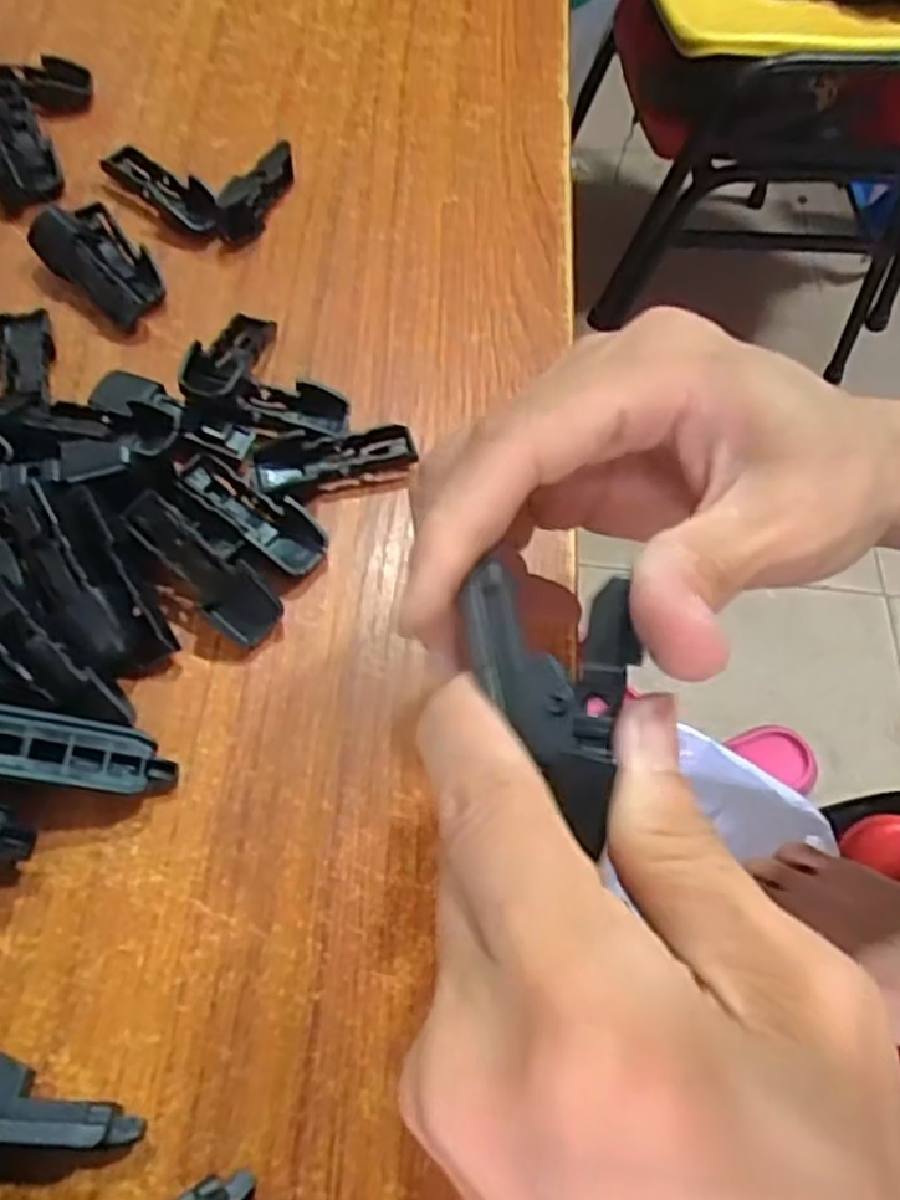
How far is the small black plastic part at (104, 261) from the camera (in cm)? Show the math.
Opposite edges: (46, 207), (152, 312)
True span ≈ 5.1 cm
Span in pixels = √((152 − 46)² + (312 − 207)²) = 149 px
Focal length ≈ 840 px
Distance from the camera = focal length × true span / span in pixels = 840 × 5.1 / 149 = 28.8 cm
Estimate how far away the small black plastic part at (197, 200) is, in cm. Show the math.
Opposite edges: (100, 167), (293, 161)
True span ≈ 7.3 cm
Span in pixels = √((293 − 100)² + (167 − 161)²) = 193 px
Distance from the camera = focal length × true span / span in pixels = 840 × 7.3 / 193 = 31.8 cm
